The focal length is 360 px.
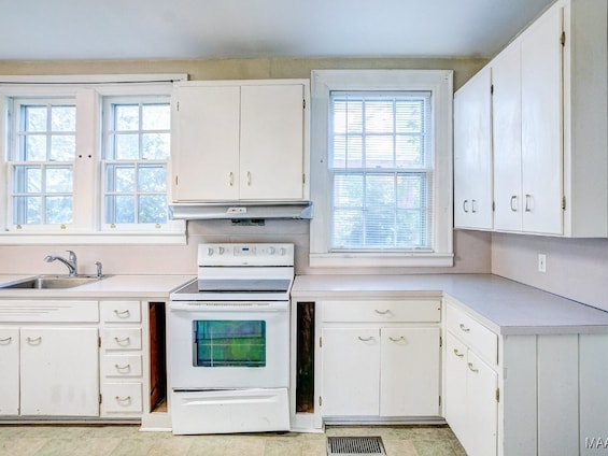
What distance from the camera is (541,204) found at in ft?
5.34

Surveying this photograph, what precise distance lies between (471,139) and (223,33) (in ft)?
5.87

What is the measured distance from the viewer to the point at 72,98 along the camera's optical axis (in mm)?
2840

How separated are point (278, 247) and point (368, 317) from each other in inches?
32.9

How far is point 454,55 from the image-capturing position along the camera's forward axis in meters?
2.66

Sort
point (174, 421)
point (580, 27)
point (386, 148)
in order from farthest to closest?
point (386, 148)
point (174, 421)
point (580, 27)

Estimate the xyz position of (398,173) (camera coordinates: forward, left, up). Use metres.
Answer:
(2.76, -0.74, 0.42)

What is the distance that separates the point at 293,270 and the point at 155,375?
3.71ft

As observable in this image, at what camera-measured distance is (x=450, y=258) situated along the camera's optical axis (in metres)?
2.72

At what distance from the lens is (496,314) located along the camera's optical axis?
1.62m

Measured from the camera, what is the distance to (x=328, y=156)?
2.73 m

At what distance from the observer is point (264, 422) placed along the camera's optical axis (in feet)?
6.88

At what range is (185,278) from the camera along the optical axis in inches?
104

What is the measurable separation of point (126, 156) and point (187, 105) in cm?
79

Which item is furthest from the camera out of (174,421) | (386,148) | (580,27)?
(386,148)

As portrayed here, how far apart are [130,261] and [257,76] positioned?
68.4 inches

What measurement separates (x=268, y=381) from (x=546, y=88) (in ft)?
6.80

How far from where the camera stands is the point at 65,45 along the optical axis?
256 centimetres

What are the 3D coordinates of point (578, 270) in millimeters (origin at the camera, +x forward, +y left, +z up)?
(1815, -1421, -220)

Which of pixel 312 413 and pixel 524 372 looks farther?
pixel 312 413

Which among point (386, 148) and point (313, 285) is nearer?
point (313, 285)

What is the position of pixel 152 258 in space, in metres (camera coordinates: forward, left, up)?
(2.78, 1.18, -0.24)

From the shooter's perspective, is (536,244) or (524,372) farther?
(536,244)
